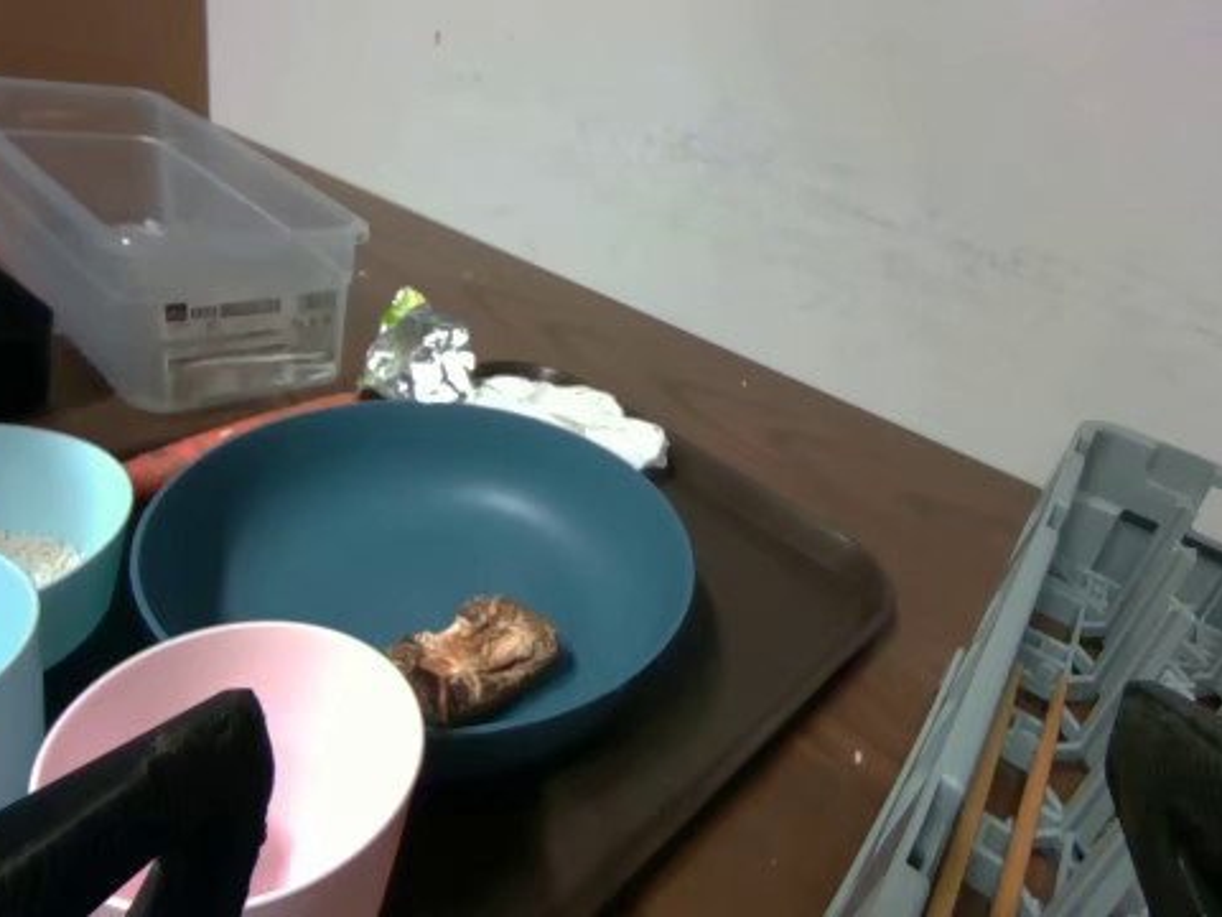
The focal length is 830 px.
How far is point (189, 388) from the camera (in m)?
0.426
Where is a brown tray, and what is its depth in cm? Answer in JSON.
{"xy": [525, 844], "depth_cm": 26.6}
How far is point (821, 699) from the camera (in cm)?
36.0
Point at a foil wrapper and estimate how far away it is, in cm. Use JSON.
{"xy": [418, 360], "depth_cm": 47.0}
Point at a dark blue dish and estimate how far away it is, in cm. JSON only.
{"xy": [378, 510], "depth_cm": 38.2}
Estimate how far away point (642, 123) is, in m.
0.669
